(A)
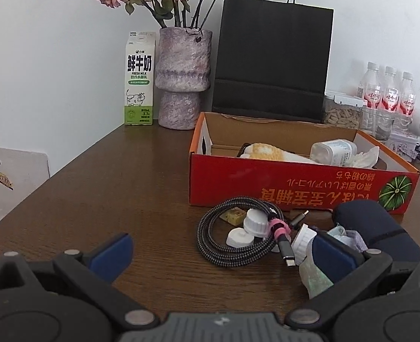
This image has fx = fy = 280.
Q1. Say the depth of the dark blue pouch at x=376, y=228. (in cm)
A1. ~24.2 cm

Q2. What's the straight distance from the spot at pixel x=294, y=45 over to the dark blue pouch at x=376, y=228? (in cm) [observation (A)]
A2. ~46.4 cm

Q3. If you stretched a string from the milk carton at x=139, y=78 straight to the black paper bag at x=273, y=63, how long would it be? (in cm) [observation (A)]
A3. ~31.4 cm

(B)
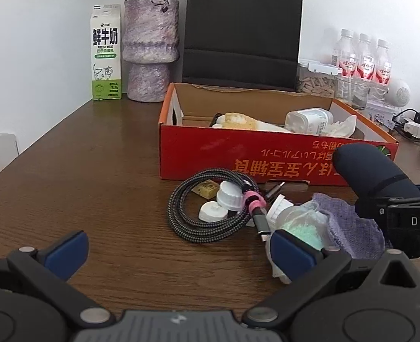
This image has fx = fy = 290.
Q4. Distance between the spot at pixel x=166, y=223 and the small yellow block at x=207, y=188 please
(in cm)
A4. ~6.4 cm

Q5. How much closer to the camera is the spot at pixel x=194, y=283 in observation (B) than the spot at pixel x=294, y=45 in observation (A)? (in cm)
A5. 34.8 cm

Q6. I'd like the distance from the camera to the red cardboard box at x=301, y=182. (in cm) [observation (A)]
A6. ~33.1 cm

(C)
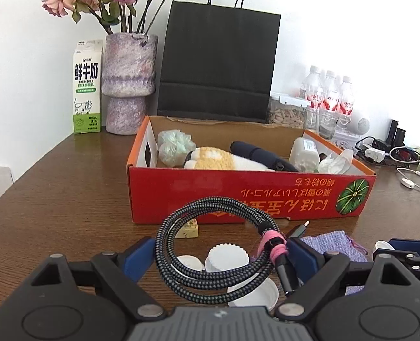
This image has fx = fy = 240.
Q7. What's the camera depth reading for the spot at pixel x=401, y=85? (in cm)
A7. ~65.6 cm

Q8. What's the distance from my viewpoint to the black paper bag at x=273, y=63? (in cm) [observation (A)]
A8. ~58.5 cm

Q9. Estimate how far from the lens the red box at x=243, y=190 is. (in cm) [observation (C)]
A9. ~25.4 cm

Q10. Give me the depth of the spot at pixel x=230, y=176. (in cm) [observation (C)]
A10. ~24.3 cm

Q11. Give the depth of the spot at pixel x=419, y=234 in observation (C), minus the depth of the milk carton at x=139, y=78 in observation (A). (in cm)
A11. -36.6 cm

